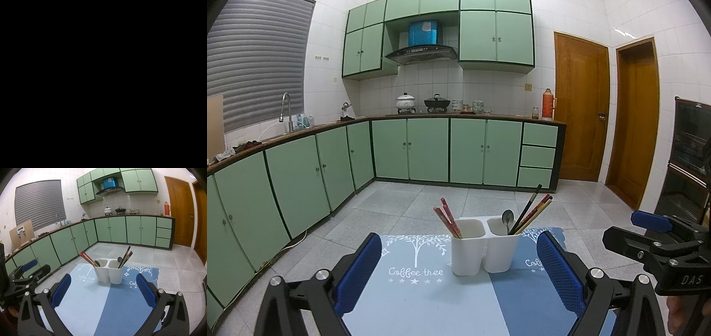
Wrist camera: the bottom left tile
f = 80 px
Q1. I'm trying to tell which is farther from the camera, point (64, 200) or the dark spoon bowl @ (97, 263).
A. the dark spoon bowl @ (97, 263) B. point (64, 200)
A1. B

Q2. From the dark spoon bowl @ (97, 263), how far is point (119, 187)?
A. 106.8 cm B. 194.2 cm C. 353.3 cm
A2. B

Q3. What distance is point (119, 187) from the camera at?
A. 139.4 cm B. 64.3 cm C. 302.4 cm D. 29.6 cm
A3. A

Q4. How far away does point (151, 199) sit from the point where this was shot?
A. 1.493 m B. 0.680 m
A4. A

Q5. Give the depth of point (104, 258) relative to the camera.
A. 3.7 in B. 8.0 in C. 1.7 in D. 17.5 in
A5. D

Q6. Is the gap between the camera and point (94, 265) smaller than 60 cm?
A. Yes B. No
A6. A

